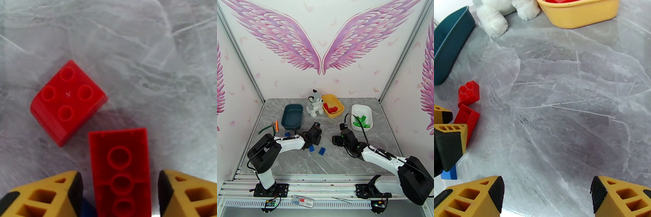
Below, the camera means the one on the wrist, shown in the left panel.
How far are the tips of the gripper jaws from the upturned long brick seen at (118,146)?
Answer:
1.7 centimeters in a straight line.
